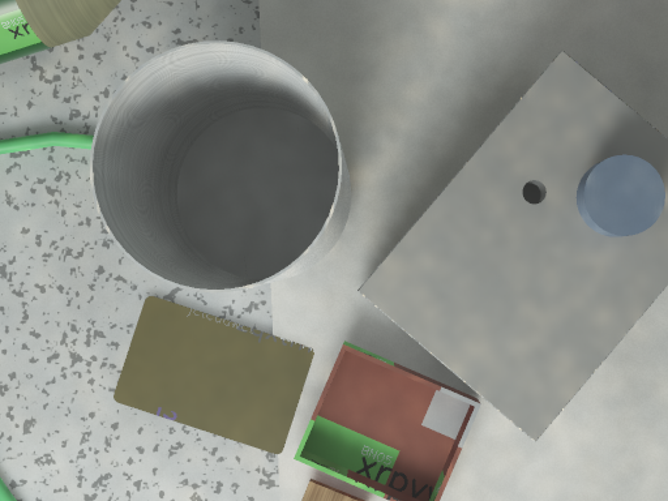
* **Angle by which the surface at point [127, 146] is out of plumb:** 1 deg
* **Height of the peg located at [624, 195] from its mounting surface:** 0.016 m
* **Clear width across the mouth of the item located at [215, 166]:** 0.085 m
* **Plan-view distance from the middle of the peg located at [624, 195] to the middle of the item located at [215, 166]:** 0.156 m
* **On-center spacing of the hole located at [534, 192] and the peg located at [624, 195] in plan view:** 0.034 m
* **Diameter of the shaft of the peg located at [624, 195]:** 0.033 m
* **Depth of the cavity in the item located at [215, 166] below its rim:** 0.133 m
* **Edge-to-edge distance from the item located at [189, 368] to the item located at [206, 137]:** 0.021 m
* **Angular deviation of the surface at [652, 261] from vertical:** 90 deg
